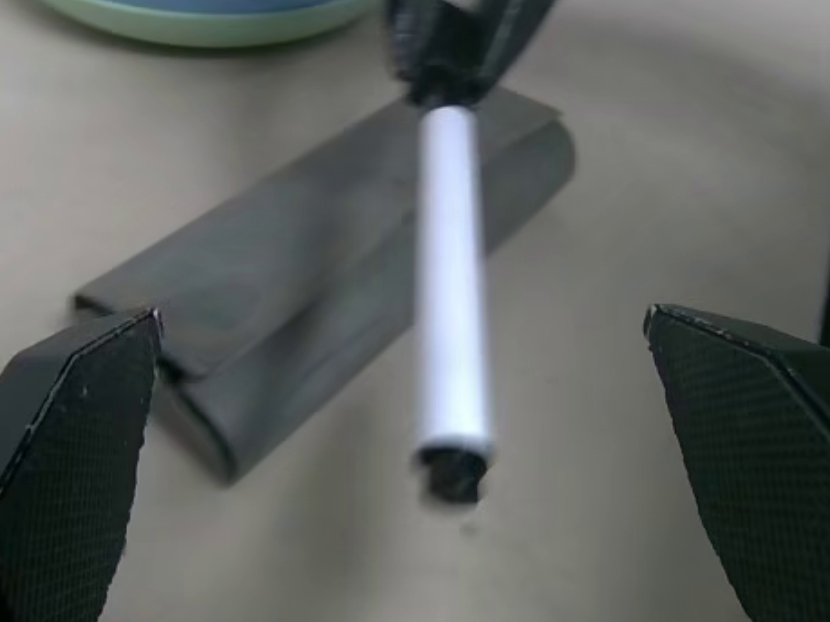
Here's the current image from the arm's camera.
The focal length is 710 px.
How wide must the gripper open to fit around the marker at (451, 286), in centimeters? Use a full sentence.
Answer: The real width of the marker at (451, 286) is roughly 1.2 centimeters.
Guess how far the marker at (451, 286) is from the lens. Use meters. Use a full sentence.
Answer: The camera sees the marker at (451, 286) at a depth of 0.117 meters.
